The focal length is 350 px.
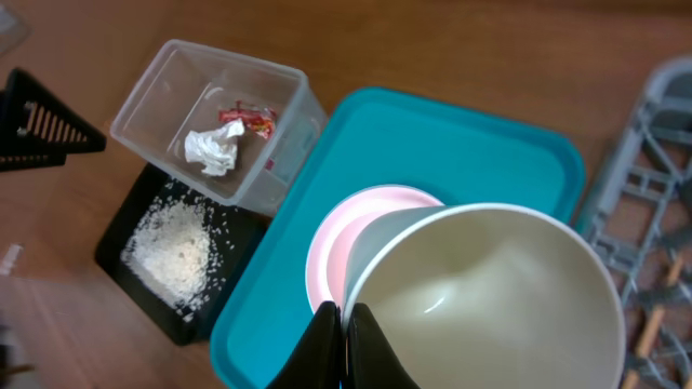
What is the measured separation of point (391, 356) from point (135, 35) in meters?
0.96

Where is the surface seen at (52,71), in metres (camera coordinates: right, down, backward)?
(-0.586, -0.245, -0.701)

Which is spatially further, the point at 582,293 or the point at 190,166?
the point at 190,166

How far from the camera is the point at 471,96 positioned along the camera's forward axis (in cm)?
43.3

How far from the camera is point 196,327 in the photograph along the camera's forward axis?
47.0cm

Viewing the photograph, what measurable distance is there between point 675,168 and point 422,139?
0.788 ft

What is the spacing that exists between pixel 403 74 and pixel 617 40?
242 millimetres

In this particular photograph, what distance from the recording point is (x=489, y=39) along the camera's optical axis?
450 millimetres

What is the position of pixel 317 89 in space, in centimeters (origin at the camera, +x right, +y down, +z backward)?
(-4.0, -16.1, -54.5)

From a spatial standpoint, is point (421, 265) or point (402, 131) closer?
point (421, 265)

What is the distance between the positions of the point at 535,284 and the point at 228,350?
415mm

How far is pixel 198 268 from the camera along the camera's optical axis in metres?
0.50

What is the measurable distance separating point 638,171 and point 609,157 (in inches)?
1.10

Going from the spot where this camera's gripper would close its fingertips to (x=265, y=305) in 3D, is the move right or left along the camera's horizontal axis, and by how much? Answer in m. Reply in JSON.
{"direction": "left", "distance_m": 0.097}

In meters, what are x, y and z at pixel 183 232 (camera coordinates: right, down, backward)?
(-0.245, 0.061, -0.538)

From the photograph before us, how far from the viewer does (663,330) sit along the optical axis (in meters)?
0.28

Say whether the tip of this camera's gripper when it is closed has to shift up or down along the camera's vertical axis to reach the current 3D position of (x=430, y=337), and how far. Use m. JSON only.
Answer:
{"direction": "down", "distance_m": 0.021}

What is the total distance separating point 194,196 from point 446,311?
1.647ft

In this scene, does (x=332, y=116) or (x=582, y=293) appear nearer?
(x=582, y=293)

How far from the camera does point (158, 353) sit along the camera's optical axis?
485 mm

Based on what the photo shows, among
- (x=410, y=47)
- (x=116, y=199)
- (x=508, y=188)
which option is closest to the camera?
(x=508, y=188)

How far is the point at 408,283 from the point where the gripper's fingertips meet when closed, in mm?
52

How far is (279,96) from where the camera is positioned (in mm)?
519

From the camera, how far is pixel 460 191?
39.2cm

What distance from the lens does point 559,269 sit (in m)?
0.11

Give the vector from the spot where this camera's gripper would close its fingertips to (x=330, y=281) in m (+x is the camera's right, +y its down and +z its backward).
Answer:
(-0.015, 0.068, -0.314)

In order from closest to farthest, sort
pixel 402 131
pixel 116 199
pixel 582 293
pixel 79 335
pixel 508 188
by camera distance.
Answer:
pixel 582 293, pixel 508 188, pixel 402 131, pixel 79 335, pixel 116 199
